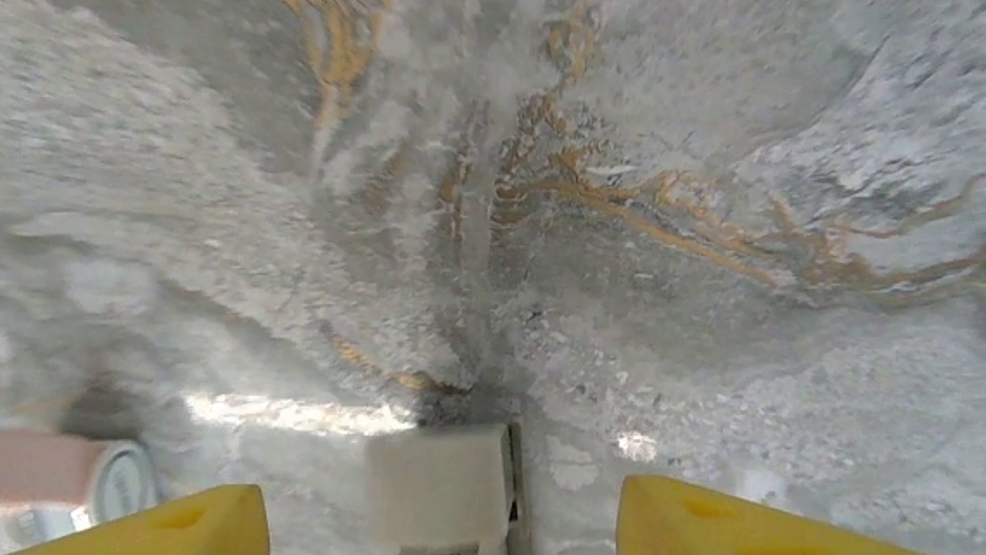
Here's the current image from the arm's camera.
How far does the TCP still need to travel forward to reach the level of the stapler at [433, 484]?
0.2 in in the pointing direction.
